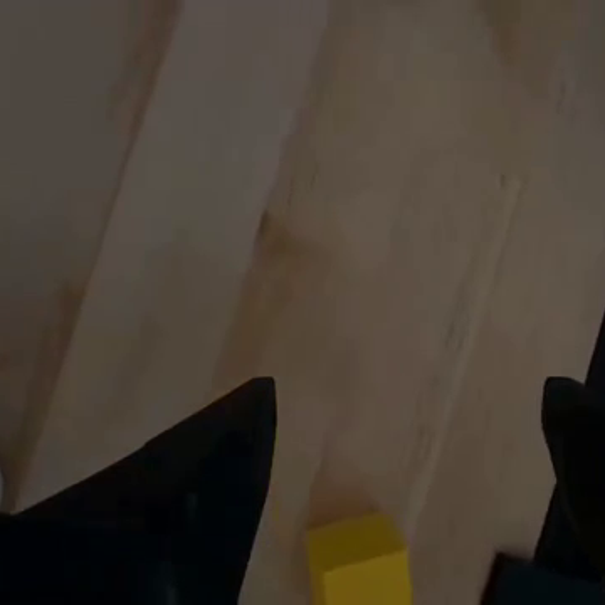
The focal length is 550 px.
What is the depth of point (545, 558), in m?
0.23
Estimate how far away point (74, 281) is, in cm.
17.3
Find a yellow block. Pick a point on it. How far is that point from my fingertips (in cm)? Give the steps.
Where the fingertips would meet: at (414, 402), depth ≈ 11.0 cm
Yellow block: at (357, 563), depth ≈ 17.3 cm
Ahead = object depth − fingertip depth = 17.3 − 11.0 = 6.3 cm
Right of the fingertips ≈ -1.2 cm
Down from the fingertips ≈ 6.3 cm
Distance = √(ahead² + right² + down²) = √(6.3² + (-1.2)² + 6.3²) = 9.0 cm
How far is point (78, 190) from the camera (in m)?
0.17
